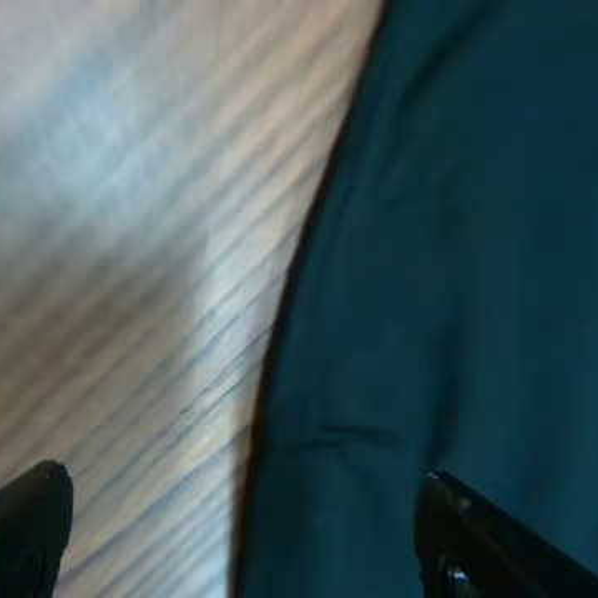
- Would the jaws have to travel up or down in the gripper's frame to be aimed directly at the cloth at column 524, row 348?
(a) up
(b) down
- b
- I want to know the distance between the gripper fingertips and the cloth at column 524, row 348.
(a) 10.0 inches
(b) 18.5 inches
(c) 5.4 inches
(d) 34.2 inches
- c
